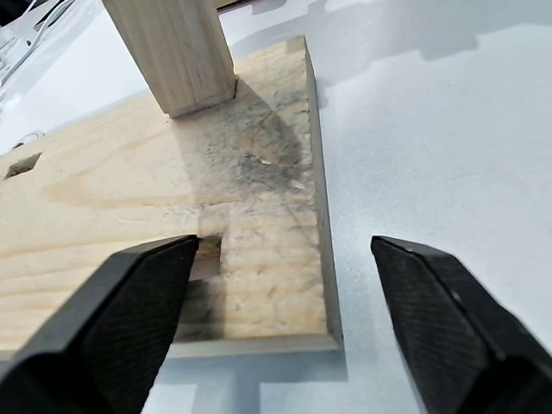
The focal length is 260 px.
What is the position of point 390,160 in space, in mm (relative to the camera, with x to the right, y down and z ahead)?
(53, -31, 128)

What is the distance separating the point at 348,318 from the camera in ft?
0.332

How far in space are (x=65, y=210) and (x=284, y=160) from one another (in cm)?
11.8

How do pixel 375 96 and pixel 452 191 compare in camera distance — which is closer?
pixel 452 191

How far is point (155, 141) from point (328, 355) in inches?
5.25

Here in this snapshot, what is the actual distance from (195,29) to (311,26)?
0.376ft

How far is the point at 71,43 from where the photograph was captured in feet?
1.229

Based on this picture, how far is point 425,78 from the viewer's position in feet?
0.473

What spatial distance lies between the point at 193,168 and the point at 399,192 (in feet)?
0.313

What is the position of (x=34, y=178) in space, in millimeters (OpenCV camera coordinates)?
(-154, -29, 162)

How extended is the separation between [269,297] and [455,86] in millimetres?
144

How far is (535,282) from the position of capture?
8.9 centimetres

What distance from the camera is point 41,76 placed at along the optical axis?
1.164 feet

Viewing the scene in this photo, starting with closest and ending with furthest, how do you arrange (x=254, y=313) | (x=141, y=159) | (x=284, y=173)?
1. (x=254, y=313)
2. (x=284, y=173)
3. (x=141, y=159)

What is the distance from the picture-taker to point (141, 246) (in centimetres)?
8.0

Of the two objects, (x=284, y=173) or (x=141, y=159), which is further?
(x=141, y=159)

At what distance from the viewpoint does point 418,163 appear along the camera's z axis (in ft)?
0.401

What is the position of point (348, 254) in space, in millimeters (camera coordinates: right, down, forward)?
(29, 13, 114)

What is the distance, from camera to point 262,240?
0.307 ft

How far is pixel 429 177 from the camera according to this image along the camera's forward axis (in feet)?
0.386

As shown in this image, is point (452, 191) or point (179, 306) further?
point (452, 191)

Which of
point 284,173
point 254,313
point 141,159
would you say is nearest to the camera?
point 254,313

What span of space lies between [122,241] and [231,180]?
0.054 metres
